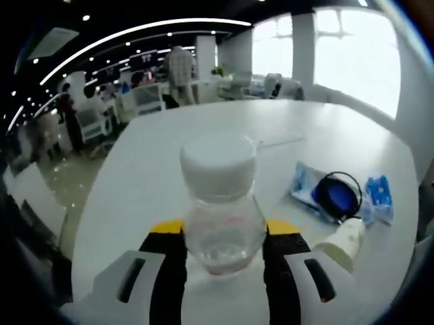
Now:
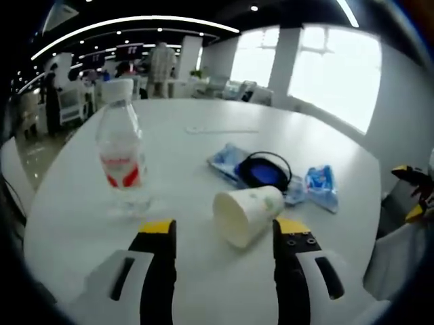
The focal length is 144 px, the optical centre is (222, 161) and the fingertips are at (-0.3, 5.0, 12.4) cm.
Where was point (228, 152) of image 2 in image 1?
[302, 175]
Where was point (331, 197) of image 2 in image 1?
[390, 211]
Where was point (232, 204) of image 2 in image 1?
[339, 254]
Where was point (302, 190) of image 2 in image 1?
[370, 209]
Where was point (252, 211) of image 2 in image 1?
[354, 256]
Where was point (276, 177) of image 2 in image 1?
[351, 199]
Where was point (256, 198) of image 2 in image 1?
[354, 240]
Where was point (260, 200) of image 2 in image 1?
[356, 241]
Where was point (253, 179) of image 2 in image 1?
[334, 207]
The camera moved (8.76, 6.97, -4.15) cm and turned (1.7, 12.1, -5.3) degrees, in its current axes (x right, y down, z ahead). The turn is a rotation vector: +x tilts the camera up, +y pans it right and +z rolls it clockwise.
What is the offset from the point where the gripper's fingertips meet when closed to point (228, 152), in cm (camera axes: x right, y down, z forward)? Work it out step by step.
Same point in image 1: (302, 175)
Lens distortion: too large to triangulate
Estimated depth: about 32.5 cm
Right of the camera = (x - centre x) * depth / focal length = (228 - 222) * 32.5 / 144 = 1.4 cm
Down from the camera = (y - centre y) * depth / focal length = (152 - 161) * 32.5 / 144 = -2.0 cm
From the fingertips = (right, down, depth) - fingertips = (1.4, -2.0, 32.5) - (-0.3, 5.0, 12.4) = (1.7, -7.0, 20.1) cm
Between the fingers? no
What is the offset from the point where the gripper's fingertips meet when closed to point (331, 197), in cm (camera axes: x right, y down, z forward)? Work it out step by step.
Same point in image 1: (390, 211)
Lens distortion: too large to triangulate
Estimated depth: about 23.3 cm
Right of the camera: about 23.0 cm
Down from the camera: about 7.7 cm
From the fingertips = (right, down, depth) - fingertips = (23.0, 7.7, 23.3) - (-0.3, 5.0, 12.4) = (23.3, 2.7, 10.9) cm
Between the fingers? no
